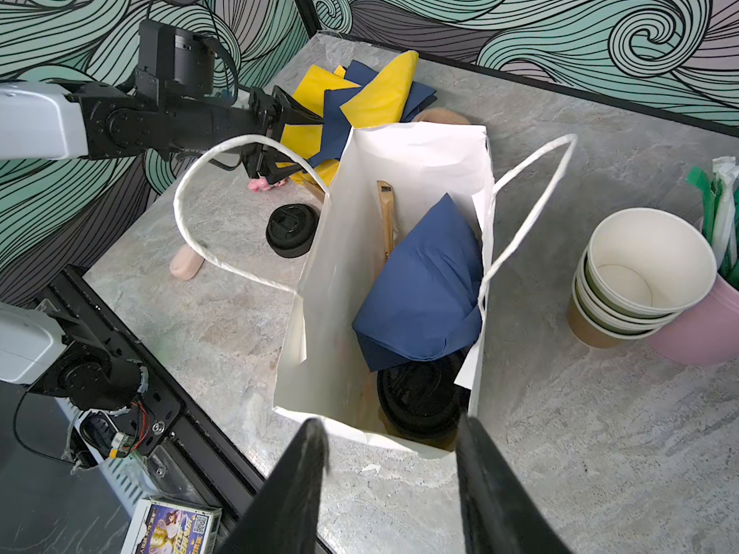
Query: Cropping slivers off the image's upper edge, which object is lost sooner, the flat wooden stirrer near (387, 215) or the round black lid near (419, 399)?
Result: the flat wooden stirrer
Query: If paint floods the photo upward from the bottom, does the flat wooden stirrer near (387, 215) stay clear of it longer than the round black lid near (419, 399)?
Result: yes
